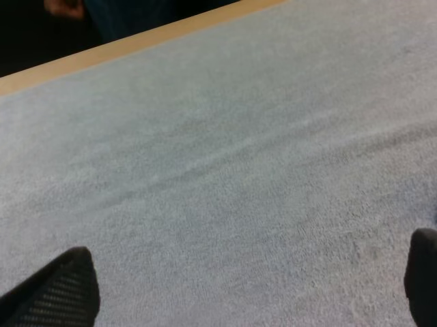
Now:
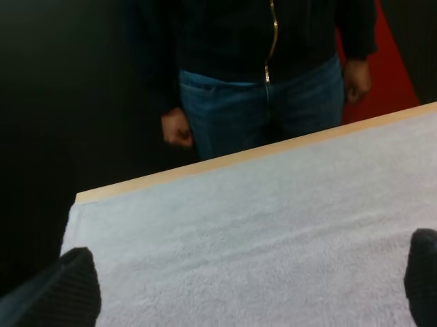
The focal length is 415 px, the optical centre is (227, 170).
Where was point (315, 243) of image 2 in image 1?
[261, 159]
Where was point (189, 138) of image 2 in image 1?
[79, 6]
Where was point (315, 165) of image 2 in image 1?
[250, 48]
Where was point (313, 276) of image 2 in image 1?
[263, 202]
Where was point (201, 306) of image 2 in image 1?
[133, 253]
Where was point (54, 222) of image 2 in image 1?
out of view
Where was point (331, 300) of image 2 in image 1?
[286, 232]
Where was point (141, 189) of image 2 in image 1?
[24, 91]
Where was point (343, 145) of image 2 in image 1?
[281, 18]
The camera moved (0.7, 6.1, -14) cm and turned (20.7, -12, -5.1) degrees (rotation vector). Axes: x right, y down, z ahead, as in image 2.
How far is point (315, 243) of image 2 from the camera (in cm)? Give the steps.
In image 1: (261, 159)
Lens distortion: small
Corrected for the turn = (261, 159) rotated by (-20.7, 12, 5.1) degrees = (351, 325)
Shift in y = 325 - 243 = 82 px
Pixels from centre = 325 - 170 = 155 px
Depth = (focal length · move down - pixels from centre · move ahead) / shift = (415 · 6.1 - 155 · (-14)) / 82 = (2531.5 - (-2170)) / 82 = 4701.5 / 82 = 57.3 cm
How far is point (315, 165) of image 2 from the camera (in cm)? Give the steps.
In image 1: (250, 48)
Lens distortion: small
Corrected for the turn = (250, 48) rotated by (-20.7, 12, 5.1) degrees = (342, 207)
Shift in y = 207 - 165 = 42 px
Pixels from centre = 207 - 170 = 37 px
Depth = (focal length · move down - pixels from centre · move ahead) / shift = (415 · 6.1 - 37 · (-14)) / 42 = (2531.5 - (-518)) / 42 = 3049.5 / 42 = 72.6 cm
